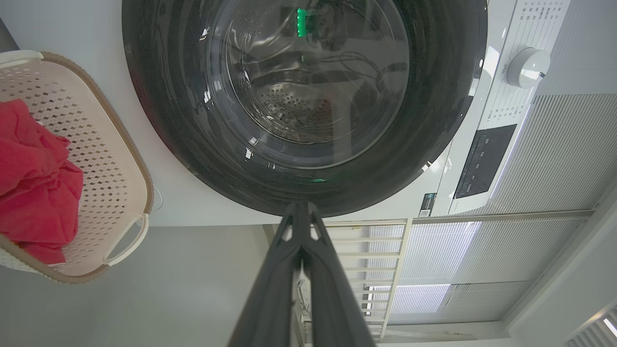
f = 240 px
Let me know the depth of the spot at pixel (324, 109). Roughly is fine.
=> 41 centimeters.
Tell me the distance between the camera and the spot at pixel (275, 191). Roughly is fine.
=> 43 centimeters.
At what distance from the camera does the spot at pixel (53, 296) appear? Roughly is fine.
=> 37 centimeters.
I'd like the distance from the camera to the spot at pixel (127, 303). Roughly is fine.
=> 52 centimeters.
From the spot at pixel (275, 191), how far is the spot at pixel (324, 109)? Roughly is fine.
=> 17 centimeters.
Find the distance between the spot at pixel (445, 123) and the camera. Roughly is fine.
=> 34 centimeters.
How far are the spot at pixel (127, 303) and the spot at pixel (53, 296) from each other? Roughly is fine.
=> 18 centimeters.
